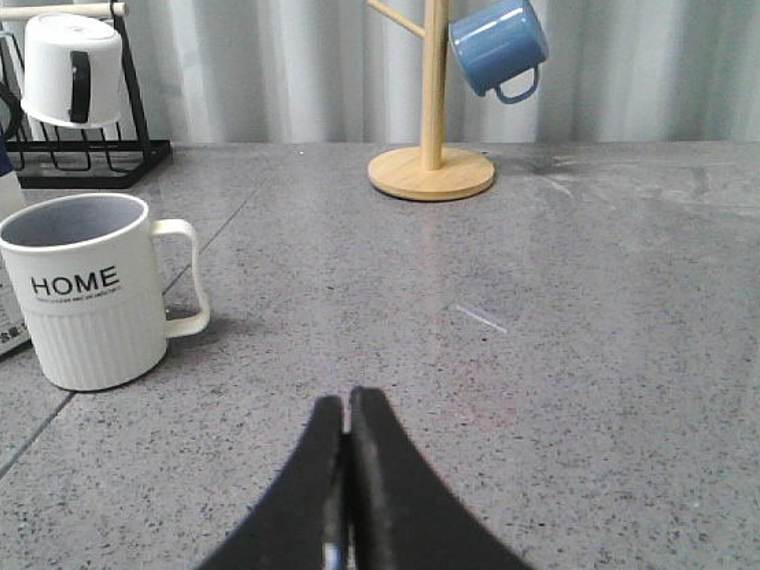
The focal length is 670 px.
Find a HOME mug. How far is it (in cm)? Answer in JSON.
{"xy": [78, 255], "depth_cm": 35.4}
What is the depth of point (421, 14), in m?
0.724
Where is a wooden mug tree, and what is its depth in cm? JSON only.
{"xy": [425, 173], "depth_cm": 66.9}
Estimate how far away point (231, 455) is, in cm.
34.4
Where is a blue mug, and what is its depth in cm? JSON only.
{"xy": [500, 43], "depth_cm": 58.3}
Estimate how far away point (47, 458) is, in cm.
35.0
